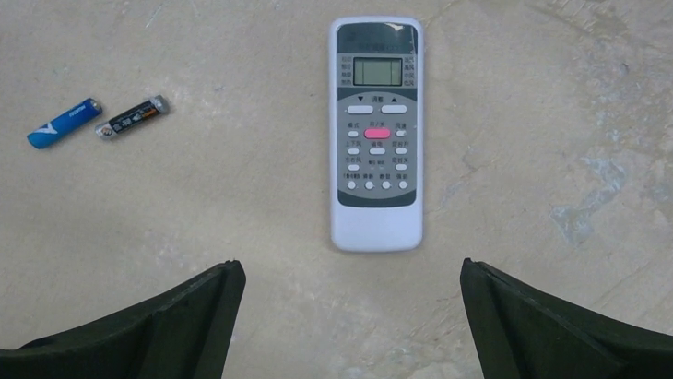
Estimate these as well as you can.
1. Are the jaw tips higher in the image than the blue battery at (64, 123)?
No.
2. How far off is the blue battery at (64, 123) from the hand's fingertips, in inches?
7.7 inches.
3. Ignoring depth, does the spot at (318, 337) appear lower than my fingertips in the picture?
Yes.
